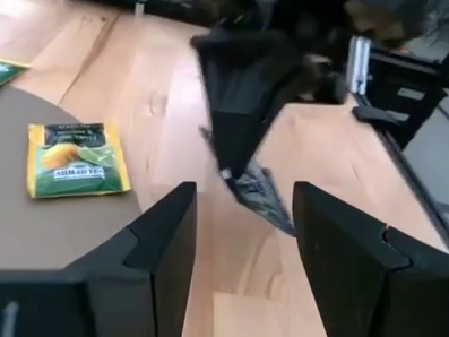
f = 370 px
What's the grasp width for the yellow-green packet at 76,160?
6.4 centimeters

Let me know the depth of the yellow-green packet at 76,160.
25.6 centimeters

